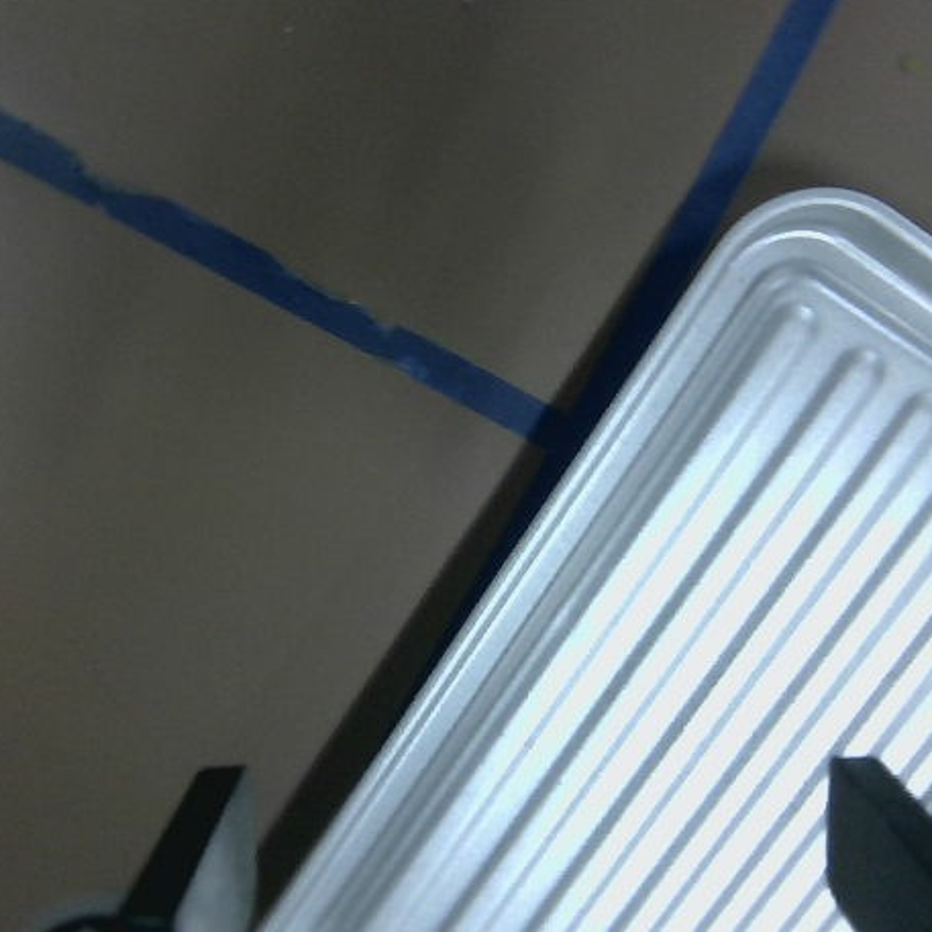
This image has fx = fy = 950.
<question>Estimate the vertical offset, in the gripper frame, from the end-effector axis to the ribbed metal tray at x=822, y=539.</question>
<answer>2.5 cm up.</answer>
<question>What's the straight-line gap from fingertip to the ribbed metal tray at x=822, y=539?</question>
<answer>~11.5 cm.</answer>
